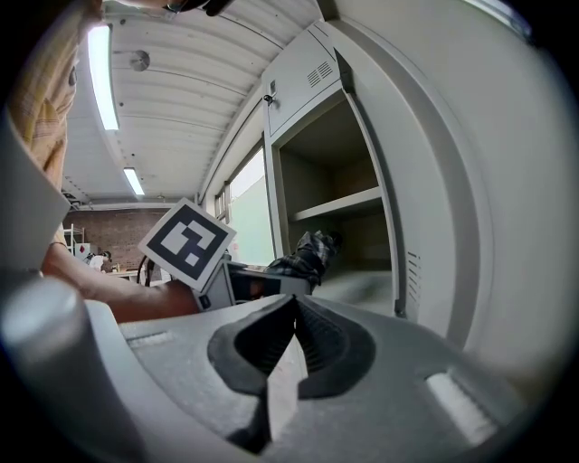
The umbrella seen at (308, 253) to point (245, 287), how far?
Roughly 0.113 m.
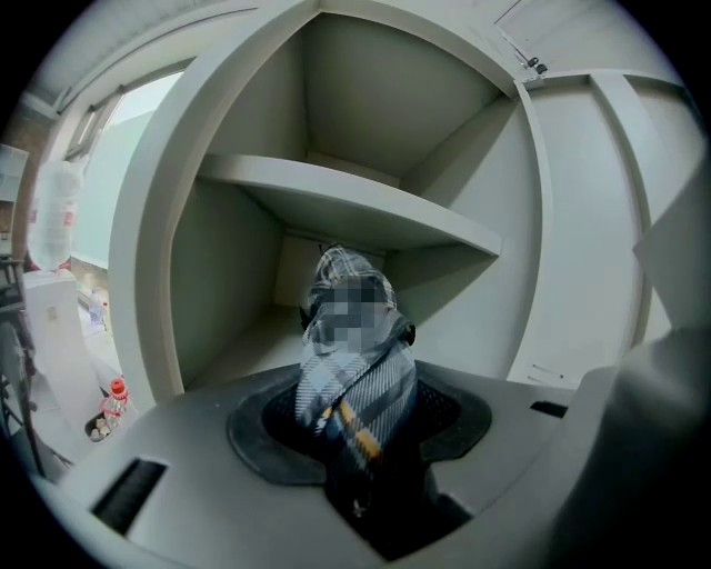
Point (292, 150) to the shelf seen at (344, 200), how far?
Roughly 0.267 m.
